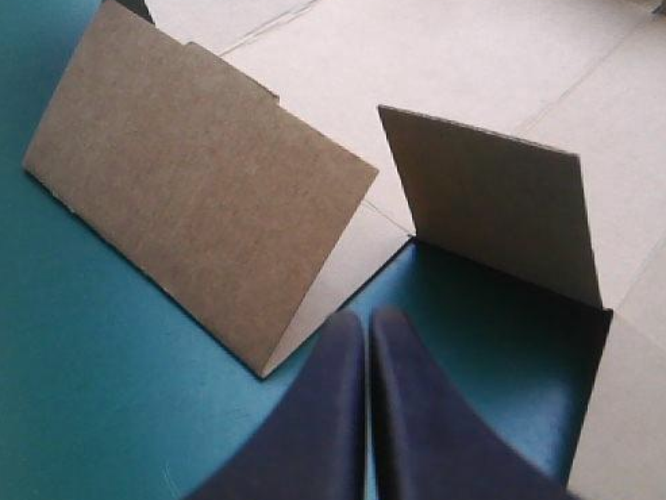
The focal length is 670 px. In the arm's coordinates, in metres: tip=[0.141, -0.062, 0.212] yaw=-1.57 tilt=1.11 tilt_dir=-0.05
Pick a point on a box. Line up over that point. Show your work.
Box: at (473, 29)
Where the gripper would land: below the picture
Gap right in the picture ≈ 0.096 m
Gap up in the picture ≈ 0.336 m
Picture right, in the arm's axes = (cos(yaw), sin(yaw)) = (cos(-1.57), sin(-1.57)) = (0.001, -1.000)
Picture up, in the arm's axes = (-sin(yaw), cos(yaw)) = (1.000, 0.001)
Move = gap right * picture right + gap up * picture up = 0.096 * (0.001, -1.000) + 0.336 * (1.000, 0.001) = (0.336, -0.096) m
Goal = tip + move = (0.141, -0.062) + (0.336, -0.096) = (0.477, -0.158) m
Distance to move = sqrt(0.336^2 + (-0.096)^2) = 0.349 m
Lined up to begin with (within 0.02 m)? 0.349 >= 0.02, so no
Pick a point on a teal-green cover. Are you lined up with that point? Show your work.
Teal-green cover: at (14, 366)
Where the gripper would land: below the picture
Gap right in the picture ≈ -0.134 m
Gap up in the picture ≈ 0.080 m
Picture right, in the arm's axes = (cos(yaw), sin(yaw)) = (cos(-1.57), sin(-1.57)) = (0.001, -1.000)
Picture up, in the arm's axes = (-sin(yaw), cos(yaw)) = (1.000, 0.001)
Move = gap right * picture right + gap up * picture up = -0.134 * (0.001, -1.000) + 0.080 * (1.000, 0.001) = (0.080, 0.134) m
Goal = tip + move = (0.141, -0.062) + (0.080, 0.134) = (0.221, 0.072) m
Distance to move = sqrt(0.080^2 + 0.134^2) = 0.156 m
Lined up (within 0.02 m)? 0.156 >= 0.02, so no
